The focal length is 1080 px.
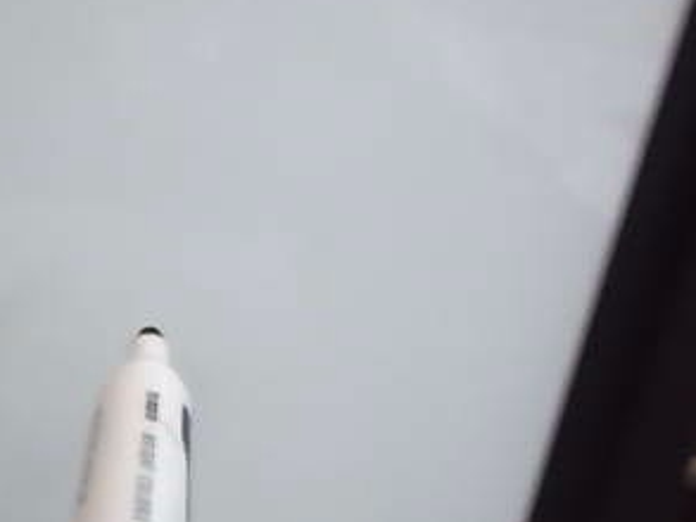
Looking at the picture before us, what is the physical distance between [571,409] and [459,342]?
0.128 ft

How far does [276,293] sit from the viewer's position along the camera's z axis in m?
0.307

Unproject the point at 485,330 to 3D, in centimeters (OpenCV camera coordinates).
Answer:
(3.9, 2.0, 31.7)

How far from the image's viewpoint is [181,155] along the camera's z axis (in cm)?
29.0

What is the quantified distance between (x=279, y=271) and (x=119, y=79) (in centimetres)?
7.0

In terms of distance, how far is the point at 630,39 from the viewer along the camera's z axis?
0.952 ft

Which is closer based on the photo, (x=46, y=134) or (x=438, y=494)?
(x=46, y=134)

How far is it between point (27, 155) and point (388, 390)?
124 millimetres

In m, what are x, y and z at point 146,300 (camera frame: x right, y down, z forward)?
(-0.057, 0.011, 0.304)

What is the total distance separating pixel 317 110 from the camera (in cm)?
28.9

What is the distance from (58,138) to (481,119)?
0.113 metres

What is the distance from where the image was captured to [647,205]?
0.304m

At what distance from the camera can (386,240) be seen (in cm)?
30.4

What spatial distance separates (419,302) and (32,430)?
0.121 m

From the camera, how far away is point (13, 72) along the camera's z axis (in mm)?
278

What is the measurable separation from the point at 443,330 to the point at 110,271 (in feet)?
0.316

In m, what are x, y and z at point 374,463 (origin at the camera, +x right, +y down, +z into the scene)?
(0.008, 0.061, 0.329)

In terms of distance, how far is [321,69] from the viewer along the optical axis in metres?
0.285

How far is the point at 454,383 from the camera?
322mm
